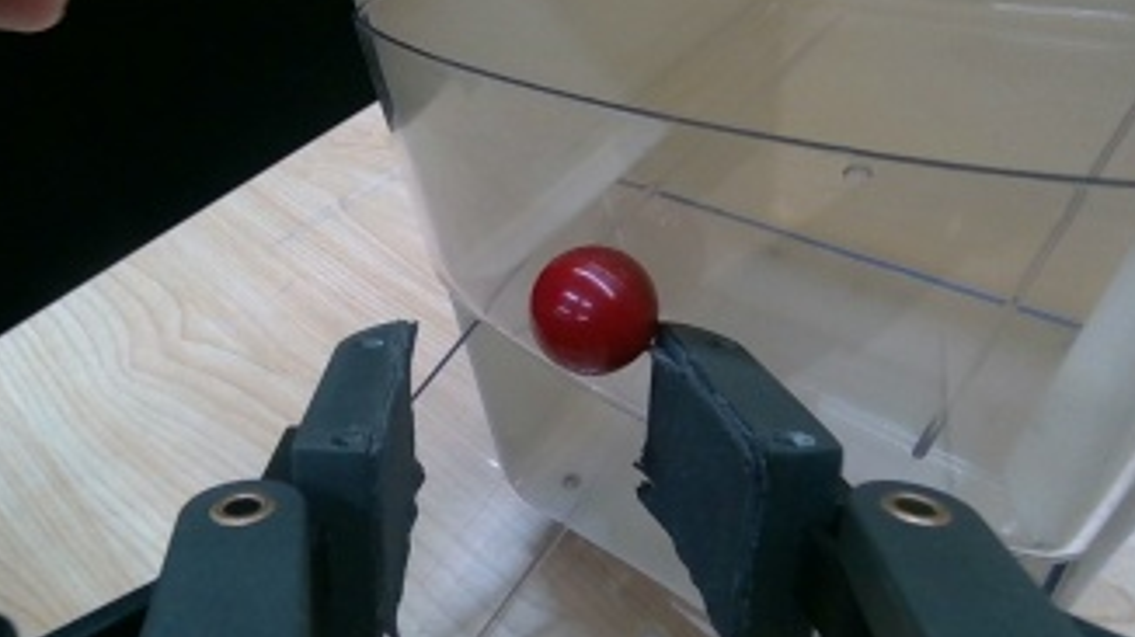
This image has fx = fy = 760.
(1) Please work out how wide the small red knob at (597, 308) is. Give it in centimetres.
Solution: 1.6
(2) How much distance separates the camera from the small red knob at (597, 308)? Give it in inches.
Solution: 3.8
